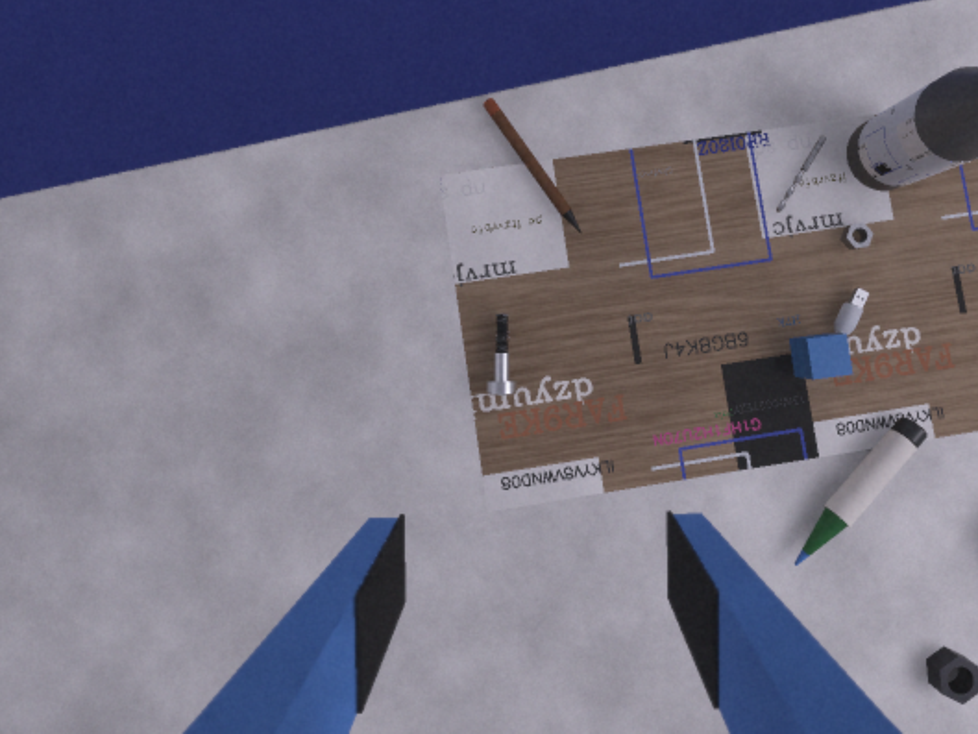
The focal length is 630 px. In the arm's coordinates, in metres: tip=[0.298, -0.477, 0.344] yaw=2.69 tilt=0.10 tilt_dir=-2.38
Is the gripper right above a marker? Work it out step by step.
Marker: pixel (866, 483)
Where the gripper would land: (519, 395)
Error right in the image ~ 0.218 m
Error up in the image ~ -0.059 m
Image right, in the arm's axes = (cos(yaw), sin(yaw)) = (cos(2.69), sin(2.69)) = (-0.900, 0.436)
Image up, in the arm's axes = (-sin(yaw), cos(yaw)) = (-0.436, -0.900)
Move = error right * image right + error up * image up = 0.218 * (-0.900, 0.436) + (-0.059) * (-0.436, -0.900) = (-0.170, 0.148) m
Goal = tip + move = (0.298, -0.477) + (-0.170, 0.148) = (0.128, -0.329) m
Distance to move = sqrt((-0.170)**2 + 0.148**2) = 0.225 m
Lined up (within 0.02 m)? 0.225 >= 0.02, so no
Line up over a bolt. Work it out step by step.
Bolt: pixel (501, 361)
Where the gripper would land: (519, 395)
Error right in the image ~ -0.011 m
Error up in the image ~ 0.022 m
Image right, in the arm's axes = (cos(yaw), sin(yaw)) = (cos(2.69), sin(2.69)) = (-0.900, 0.436)
Image up, in the arm's axes = (-sin(yaw), cos(yaw)) = (-0.436, -0.900)
Move = error right * image right + error up * image up = -0.011 * (-0.900, 0.436) + 0.022 * (-0.436, -0.900) = (0.000, -0.025) m
Goal = tip + move = (0.298, -0.477) + (0.000, -0.025) = (0.298, -0.502) m
Distance to move = sqrt(0.000**2 + (-0.025)**2) = 0.025 m
Lined up to begin with (within 0.02 m)? 0.025 >= 0.02, so no
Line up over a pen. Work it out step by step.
Pen: pixel (531, 161)
Where the gripper would land: (519, 395)
Error right in the image ~ 0.010 m
Error up in the image ~ 0.153 m
Image right, in the arm's axes = (cos(yaw), sin(yaw)) = (cos(2.69), sin(2.69)) = (-0.900, 0.436)
Image up, in the arm's axes = (-sin(yaw), cos(yaw)) = (-0.436, -0.900)
Move = error right * image right + error up * image up = 0.010 * (-0.900, 0.436) + 0.153 * (-0.436, -0.900) = (-0.076, -0.133) m
Goal = tip + move = (0.298, -0.477) + (-0.076, -0.133) = (0.222, -0.610) m
Distance to move = sqrt((-0.076)**2 + (-0.133)**2) = 0.153 m
Lined up to begin with (within 0.02 m)? 0.153 >= 0.02, so no
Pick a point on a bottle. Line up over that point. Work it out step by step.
Bottle: pixel (949, 122)
Where the gripper would land: (519, 395)
Error right in the image ~ 0.232 m
Error up in the image ~ 0.149 m
Image right, in the arm's axes = (cos(yaw), sin(yaw)) = (cos(2.69), sin(2.69)) = (-0.900, 0.436)
Image up, in the arm's axes = (-sin(yaw), cos(yaw)) = (-0.436, -0.900)
Move = error right * image right + error up * image up = 0.232 * (-0.900, 0.436) + 0.149 * (-0.436, -0.900) = (-0.274, -0.033) m
Goal = tip + move = (0.298, -0.477) + (-0.274, -0.033) = (0.024, -0.510) m
Distance to move = sqrt((-0.274)**2 + (-0.033)**2) = 0.276 m
Lined up to begin with (within 0.02 m)? 0.276 >= 0.02, so no
